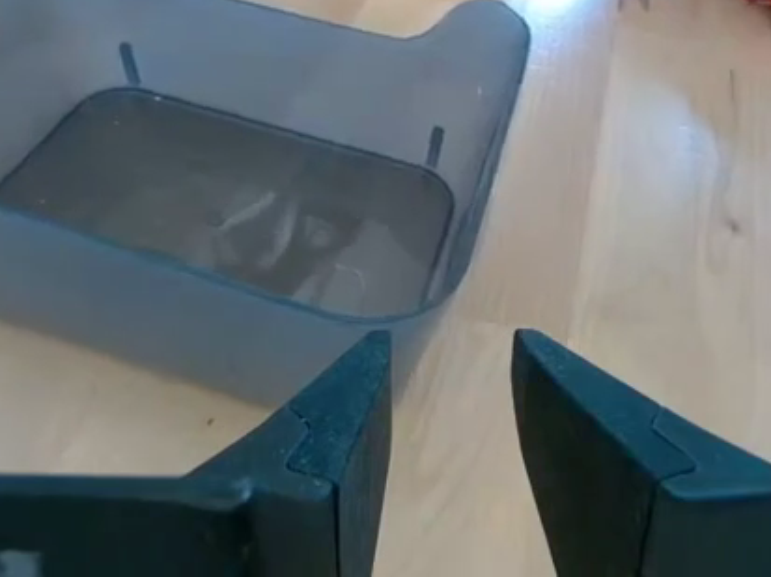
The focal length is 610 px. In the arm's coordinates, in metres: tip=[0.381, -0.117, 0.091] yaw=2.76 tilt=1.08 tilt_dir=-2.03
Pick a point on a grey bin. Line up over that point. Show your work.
Grey bin: at (221, 204)
Going straight down, the gripper lands at: (383, 518)
Gap right in the picture ≈ -0.069 m
Gap up in the picture ≈ 0.117 m
Picture right, in the arm's axes = (cos(yaw), sin(yaw)) = (cos(2.76), sin(2.76)) = (-0.928, 0.372)
Picture up, in the arm's axes = (-sin(yaw), cos(yaw)) = (-0.372, -0.928)
Move = gap right · picture right + gap up · picture up = -0.069 · (-0.928, 0.372) + 0.117 · (-0.372, -0.928) = (0.021, -0.134) m
Goal = tip + move = (0.381, -0.117) + (0.021, -0.134) = (0.402, -0.251) m
Distance to move = √(0.021² + (-0.134)²) = 0.136 m
Lined up already (within 0.02 m)? 0.136 ≥ 0.02, so no
